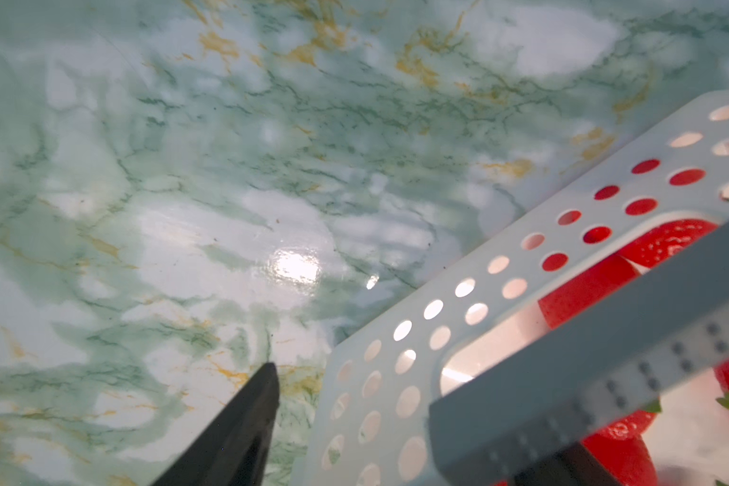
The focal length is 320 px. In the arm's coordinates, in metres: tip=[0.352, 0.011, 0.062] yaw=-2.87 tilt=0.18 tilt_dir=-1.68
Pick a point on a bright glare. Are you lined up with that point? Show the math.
Bright glare: at (297, 269)
Where the gripper would land: (370, 280)
Offset right in the image ≈ -0.033 m
Offset up in the image ≈ 0.007 m
Image right, in the arm's axes = (cos(yaw), sin(yaw)) = (cos(-2.87), sin(-2.87)) = (-0.963, -0.268)
Image up, in the arm's axes = (-sin(yaw), cos(yaw)) = (0.268, -0.963)
Move = offset right * image right + offset up * image up = -0.033 * (-0.963, -0.268) + 0.007 * (0.268, -0.963) = (0.034, 0.002) m
Target = tip + move = (0.352, 0.011) + (0.034, 0.002) = (0.386, 0.013) m
Length of the move = sqrt(0.034^2 + 0.002^2) = 0.034 m
Lined up (within 0.02 m)? 0.034 >= 0.02, so no
